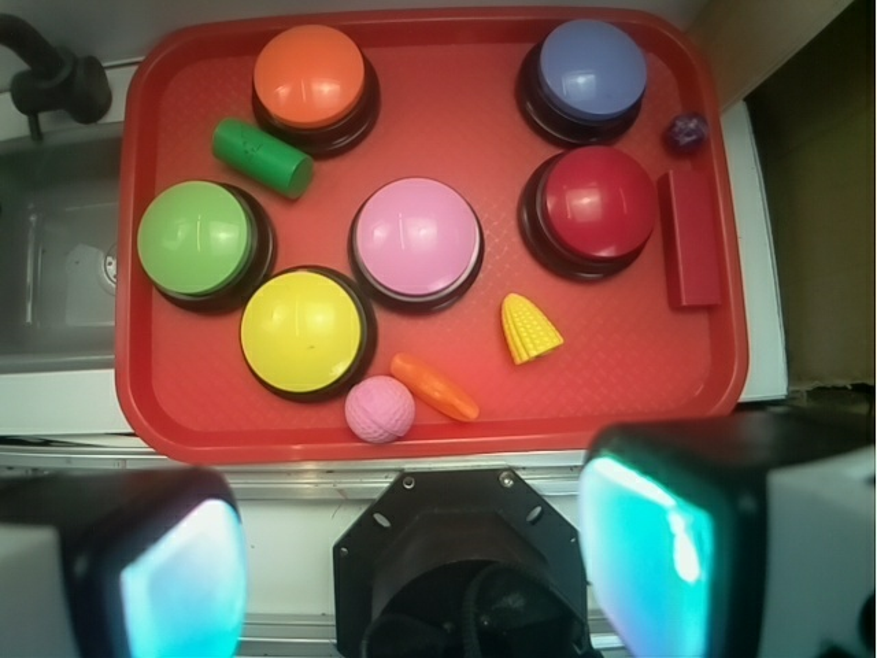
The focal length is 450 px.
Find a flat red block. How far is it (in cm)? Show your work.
Location: (692, 240)
Edge pixels: (685, 172), (697, 307)
Size in the image = sqrt((697 - 685)^2 + (307 - 172)^2) = 136 px
Physical size: about 9.0 cm
Distance from the camera = focal length * physical size / size in the image = 450 * 9.0 / 136 = 29.8 cm
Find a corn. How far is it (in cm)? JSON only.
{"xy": [530, 328], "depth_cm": 27.6}
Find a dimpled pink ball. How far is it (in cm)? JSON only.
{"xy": [380, 409], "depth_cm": 25.7}
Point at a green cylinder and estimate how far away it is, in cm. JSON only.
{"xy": [262, 156], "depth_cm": 27.6}
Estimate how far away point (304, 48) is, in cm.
26.7
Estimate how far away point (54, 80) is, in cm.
27.0
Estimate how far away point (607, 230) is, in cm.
26.8
